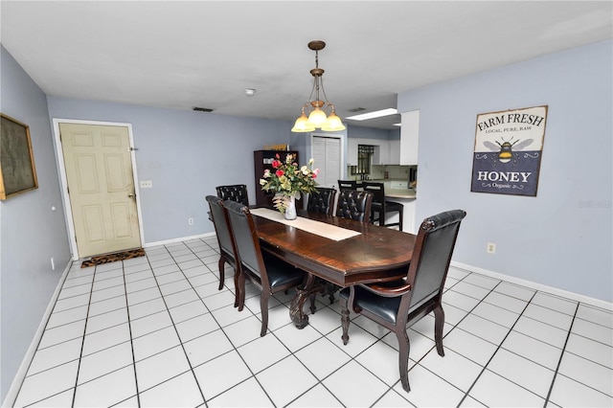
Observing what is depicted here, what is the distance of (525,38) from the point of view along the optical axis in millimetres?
2078

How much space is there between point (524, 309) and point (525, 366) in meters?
0.81

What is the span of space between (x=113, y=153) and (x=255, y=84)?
8.08ft

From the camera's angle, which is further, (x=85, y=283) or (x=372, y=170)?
(x=372, y=170)

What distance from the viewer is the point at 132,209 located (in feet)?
13.5

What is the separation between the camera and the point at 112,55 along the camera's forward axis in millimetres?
2234

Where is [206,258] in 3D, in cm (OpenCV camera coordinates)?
(-142, 77, 377)

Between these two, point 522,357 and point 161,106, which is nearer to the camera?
point 522,357

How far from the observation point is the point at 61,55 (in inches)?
87.2

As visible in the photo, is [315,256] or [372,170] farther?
[372,170]

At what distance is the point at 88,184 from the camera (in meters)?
3.76

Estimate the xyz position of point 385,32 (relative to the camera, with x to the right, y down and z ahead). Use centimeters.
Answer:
(58, -126, 194)

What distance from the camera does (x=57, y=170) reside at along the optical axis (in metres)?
3.52

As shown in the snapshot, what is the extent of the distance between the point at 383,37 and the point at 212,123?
11.5ft

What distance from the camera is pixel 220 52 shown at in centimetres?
222

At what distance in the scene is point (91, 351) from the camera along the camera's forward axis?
1919 millimetres

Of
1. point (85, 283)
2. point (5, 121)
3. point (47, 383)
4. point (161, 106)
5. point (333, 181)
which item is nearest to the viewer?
point (47, 383)

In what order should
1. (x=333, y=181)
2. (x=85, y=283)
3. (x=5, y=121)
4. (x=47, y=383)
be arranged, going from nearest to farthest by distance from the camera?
(x=47, y=383) < (x=5, y=121) < (x=85, y=283) < (x=333, y=181)

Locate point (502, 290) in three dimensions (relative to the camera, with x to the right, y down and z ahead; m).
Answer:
(1.97, 0.87, 2.67)

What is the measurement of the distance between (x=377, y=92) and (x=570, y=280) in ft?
9.35

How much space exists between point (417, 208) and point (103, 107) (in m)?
4.58

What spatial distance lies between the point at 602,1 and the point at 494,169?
57.3 inches

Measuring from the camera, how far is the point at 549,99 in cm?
243
